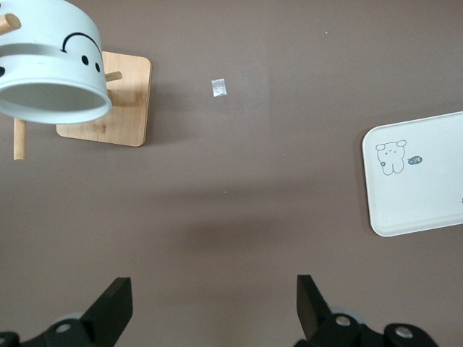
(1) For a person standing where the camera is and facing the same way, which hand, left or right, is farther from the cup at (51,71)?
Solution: right
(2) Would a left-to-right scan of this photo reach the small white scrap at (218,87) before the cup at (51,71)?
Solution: no
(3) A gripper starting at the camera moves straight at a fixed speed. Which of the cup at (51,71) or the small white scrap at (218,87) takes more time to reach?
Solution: the small white scrap
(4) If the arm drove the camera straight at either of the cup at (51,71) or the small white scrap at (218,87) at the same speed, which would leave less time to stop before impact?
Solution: the cup
